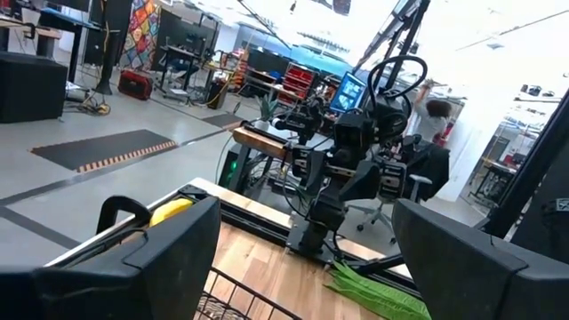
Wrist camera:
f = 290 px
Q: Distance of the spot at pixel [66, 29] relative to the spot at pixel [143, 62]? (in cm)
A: 178.4 centimetres
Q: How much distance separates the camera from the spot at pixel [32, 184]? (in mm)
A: 2025 millimetres
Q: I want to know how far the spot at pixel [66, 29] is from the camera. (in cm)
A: 356.0 centimetres
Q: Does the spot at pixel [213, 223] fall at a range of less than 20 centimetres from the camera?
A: Yes
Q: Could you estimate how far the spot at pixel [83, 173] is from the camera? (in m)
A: 2.365 metres
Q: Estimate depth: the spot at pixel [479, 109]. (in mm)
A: 4772 millimetres
